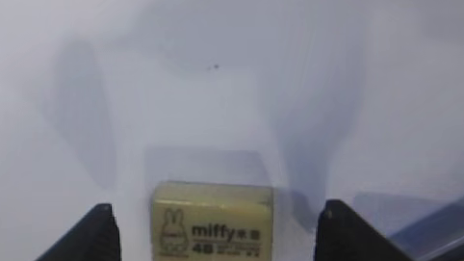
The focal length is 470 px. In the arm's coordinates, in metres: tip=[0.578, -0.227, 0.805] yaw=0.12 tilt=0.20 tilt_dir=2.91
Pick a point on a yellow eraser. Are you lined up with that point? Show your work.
Yellow eraser: pixel (212, 227)
Spot straight below the gripper: (214, 213)
Offset right in the picture ≈ 0.000 m
Offset up in the picture ≈ -0.004 m
Picture right, in the arm's axes = (cos(yaw), sin(yaw)) = (cos(0.12), sin(0.12)) = (0.993, 0.120)
Picture up, in the arm's axes = (-sin(yaw), cos(yaw)) = (-0.120, 0.993)
Move = offset right × picture right + offset up × picture up = 0.000 × (0.993, 0.120) + (-0.004) × (-0.120, 0.993) = (0.000, -0.004) m
Target = tip + move = (0.578, -0.227) + (0.000, -0.004) = (0.578, -0.231) m
Distance to move = √(0.000² + (-0.004)²) = 0.004 m
Lined up (within 0.02 m)? 0.004 < 0.02, so yes
